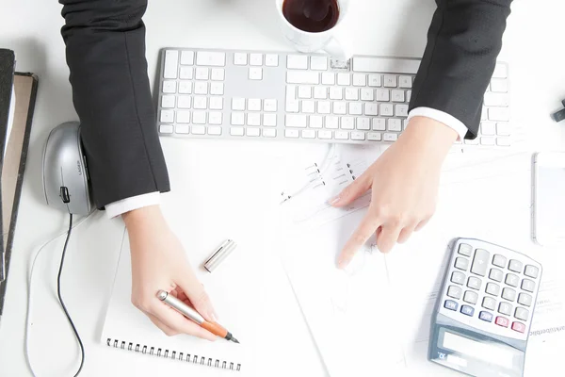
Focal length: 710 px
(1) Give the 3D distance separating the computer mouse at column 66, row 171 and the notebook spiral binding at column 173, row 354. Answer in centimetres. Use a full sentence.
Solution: The computer mouse at column 66, row 171 and the notebook spiral binding at column 173, row 354 are 25.7 centimeters apart.
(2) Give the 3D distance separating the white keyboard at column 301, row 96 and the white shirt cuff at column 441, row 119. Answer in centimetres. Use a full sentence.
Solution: The white keyboard at column 301, row 96 and the white shirt cuff at column 441, row 119 are 17.9 centimeters apart.
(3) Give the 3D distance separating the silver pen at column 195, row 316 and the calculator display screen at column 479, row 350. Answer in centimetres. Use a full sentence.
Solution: The silver pen at column 195, row 316 and the calculator display screen at column 479, row 350 are 34.6 centimeters apart.
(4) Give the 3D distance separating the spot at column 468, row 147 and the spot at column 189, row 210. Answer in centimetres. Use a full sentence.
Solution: The spot at column 468, row 147 and the spot at column 189, row 210 are 36.8 centimeters apart.
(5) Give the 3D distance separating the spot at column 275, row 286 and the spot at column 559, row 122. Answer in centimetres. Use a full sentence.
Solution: The spot at column 275, row 286 and the spot at column 559, row 122 are 43.3 centimeters apart.
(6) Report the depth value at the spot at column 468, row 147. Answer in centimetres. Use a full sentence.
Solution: The estimated depth of the spot at column 468, row 147 from the camera is 92.2 centimeters.
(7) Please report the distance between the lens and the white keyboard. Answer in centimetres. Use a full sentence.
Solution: The camera is separated from the white keyboard by 91.7 centimeters.
